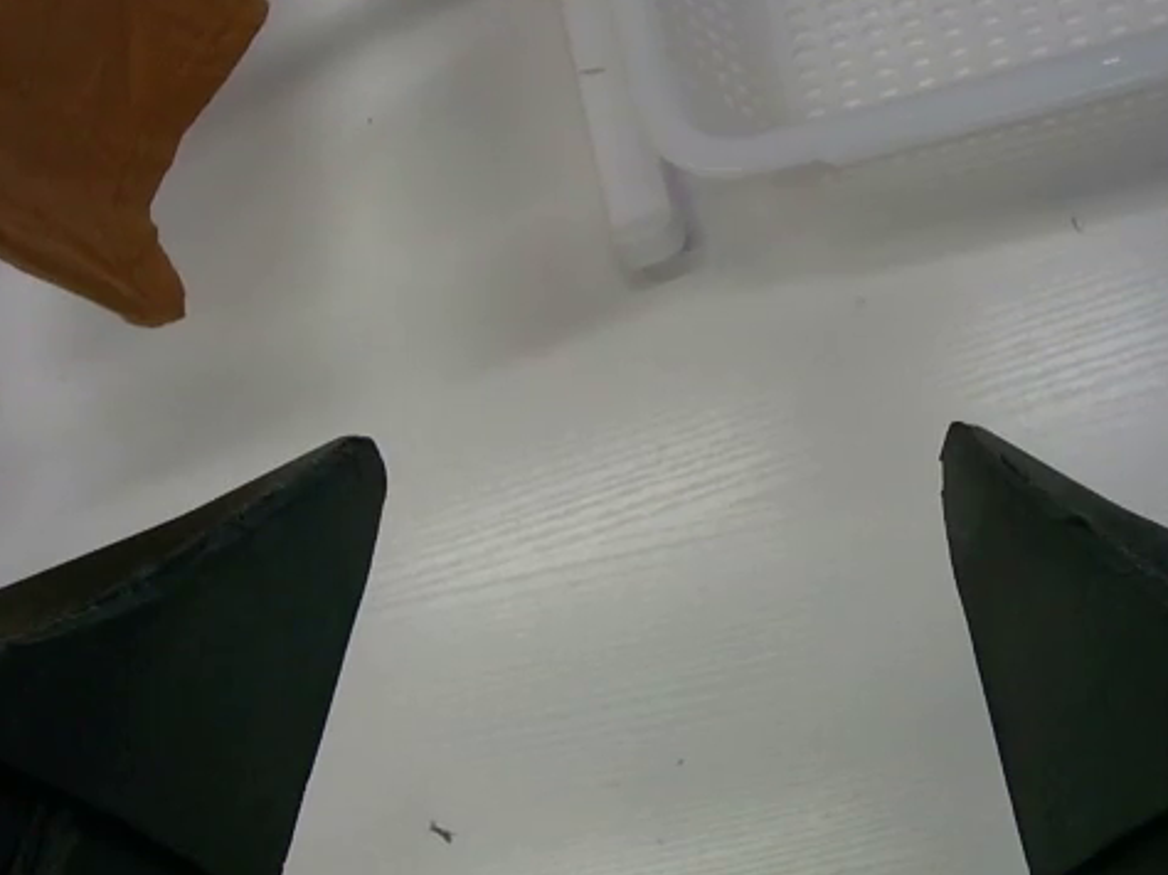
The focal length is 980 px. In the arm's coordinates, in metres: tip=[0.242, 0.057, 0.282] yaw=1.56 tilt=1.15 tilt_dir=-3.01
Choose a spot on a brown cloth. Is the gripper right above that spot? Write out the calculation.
Brown cloth: pixel (77, 1)
Spot straight below the gripper: (883, 531)
Gap right in the image ≈ -0.232 m
Gap up in the image ≈ 0.171 m
Image right, in the arm's axes = (cos(yaw), sin(yaw)) = (cos(1.56), sin(1.56)) = (0.011, 1.000)
Image up, in the arm's axes = (-sin(yaw), cos(yaw)) = (-1.000, 0.011)
Move = gap right × image right + gap up × image up = -0.232 × (0.011, 1.000) + 0.171 × (-1.000, 0.011) = (-0.174, -0.230) m
Target = tip + move = (0.242, 0.057) + (-0.174, -0.230) = (0.068, -0.173) m
Length of the move = √((-0.174)² + (-0.230)²) = 0.288 m
Lined up (within 0.02 m)? 0.288 ≥ 0.02, so no
